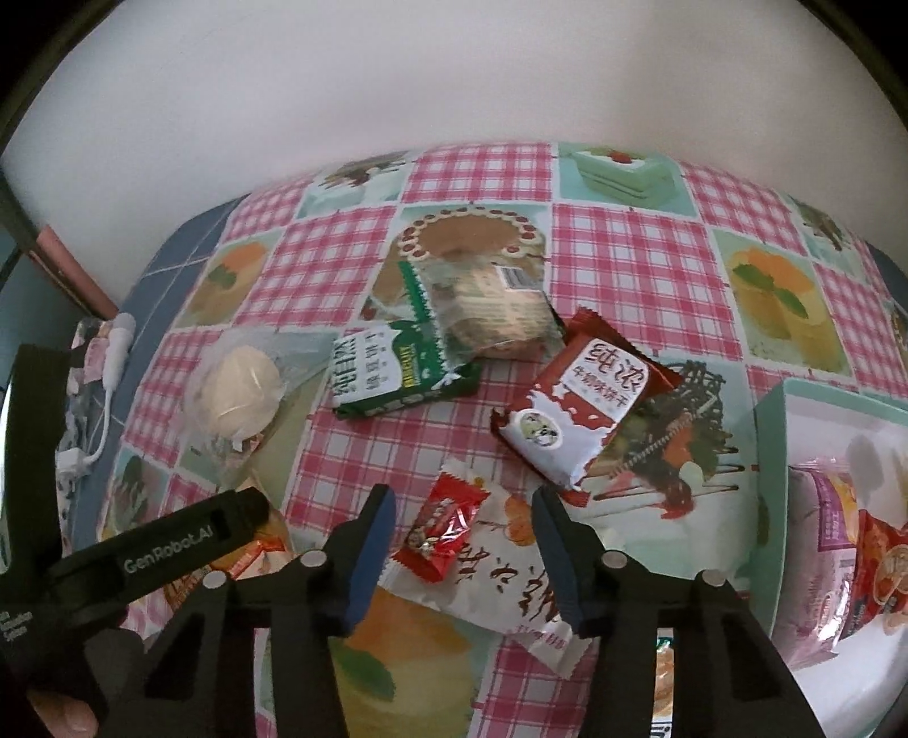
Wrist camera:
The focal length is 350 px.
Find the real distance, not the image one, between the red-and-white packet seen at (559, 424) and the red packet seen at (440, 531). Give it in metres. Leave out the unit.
0.064
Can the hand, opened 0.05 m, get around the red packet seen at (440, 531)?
Yes
